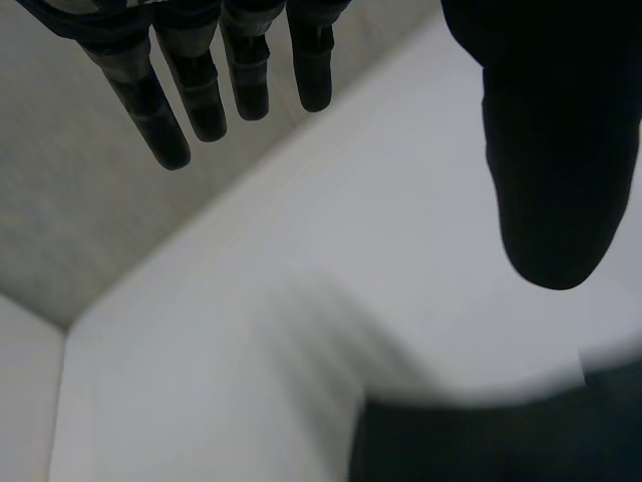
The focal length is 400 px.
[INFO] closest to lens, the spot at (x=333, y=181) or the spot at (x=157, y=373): The spot at (x=157, y=373)
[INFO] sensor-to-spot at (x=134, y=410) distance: 45.5 centimeters
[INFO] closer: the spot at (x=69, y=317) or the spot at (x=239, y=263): The spot at (x=239, y=263)
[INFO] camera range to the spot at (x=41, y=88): 55.5 centimeters
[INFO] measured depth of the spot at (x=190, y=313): 53.1 centimeters
